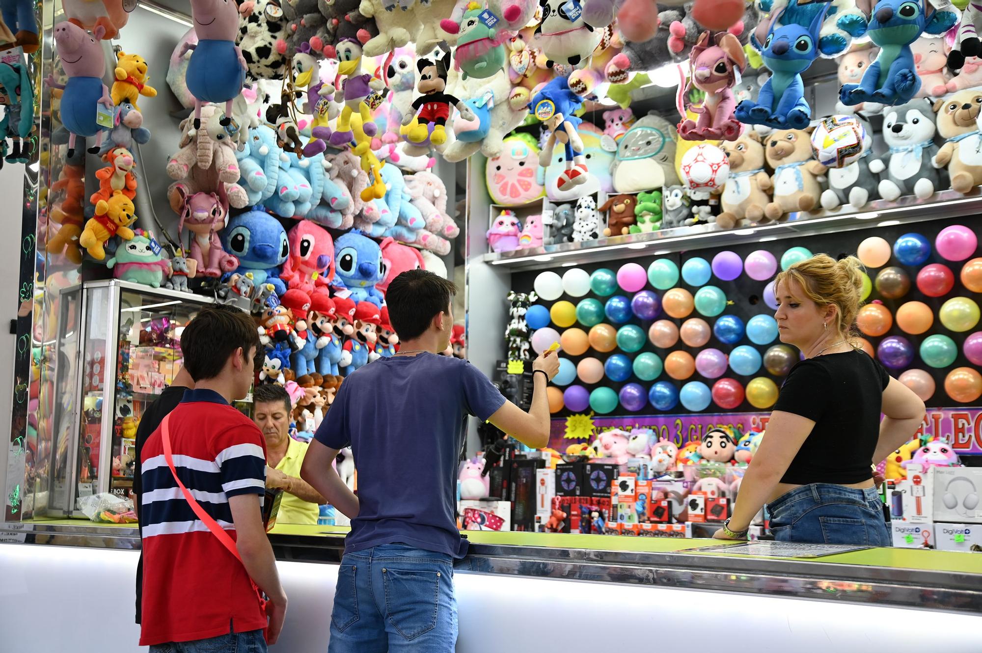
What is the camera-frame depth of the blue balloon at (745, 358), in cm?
581.6
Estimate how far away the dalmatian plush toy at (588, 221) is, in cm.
658.2
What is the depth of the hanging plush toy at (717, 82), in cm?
318.2
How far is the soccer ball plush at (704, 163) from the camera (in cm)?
568.0
